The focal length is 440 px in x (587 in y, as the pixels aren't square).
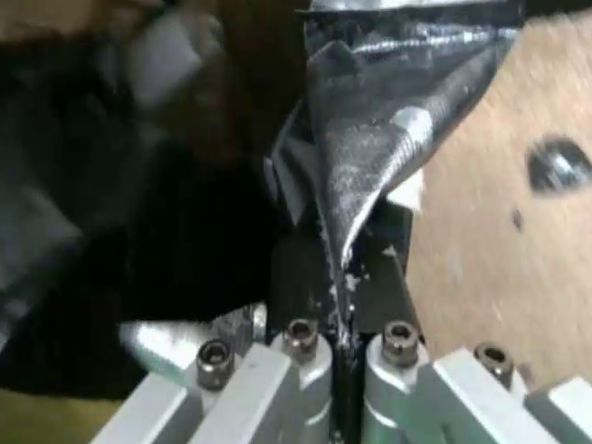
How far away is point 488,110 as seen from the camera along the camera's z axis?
508 mm

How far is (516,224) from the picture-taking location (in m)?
0.45

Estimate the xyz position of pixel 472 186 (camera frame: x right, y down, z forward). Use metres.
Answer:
(0.191, -0.029, 0.477)

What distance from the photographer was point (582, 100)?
0.48 m

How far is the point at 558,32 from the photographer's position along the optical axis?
0.52 m

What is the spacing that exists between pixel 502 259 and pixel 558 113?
0.504 ft

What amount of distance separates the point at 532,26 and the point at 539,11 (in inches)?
0.64

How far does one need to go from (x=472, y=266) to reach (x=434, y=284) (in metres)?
0.04

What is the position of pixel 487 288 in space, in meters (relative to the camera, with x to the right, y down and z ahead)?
(0.186, 0.048, 0.429)

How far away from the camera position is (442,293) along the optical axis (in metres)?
0.44

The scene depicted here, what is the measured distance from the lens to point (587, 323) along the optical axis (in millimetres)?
392

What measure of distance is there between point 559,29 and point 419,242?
275 mm

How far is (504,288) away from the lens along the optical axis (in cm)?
42.5

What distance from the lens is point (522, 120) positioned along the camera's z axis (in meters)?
0.49

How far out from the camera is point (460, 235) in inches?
18.06

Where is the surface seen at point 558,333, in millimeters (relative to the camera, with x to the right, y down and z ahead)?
(236, 75, 396)
